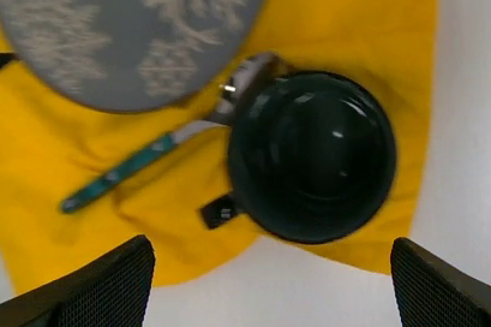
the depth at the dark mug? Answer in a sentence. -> The dark mug appears at a camera distance of 29.0 centimeters.
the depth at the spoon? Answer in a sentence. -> The spoon appears at a camera distance of 33.6 centimeters.
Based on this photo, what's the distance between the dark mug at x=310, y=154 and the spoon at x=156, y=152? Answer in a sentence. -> The 3D distance between the dark mug and the spoon comes to 11.6 centimeters.
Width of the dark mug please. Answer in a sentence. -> The physical width of the dark mug comes out to 9.4 centimeters.
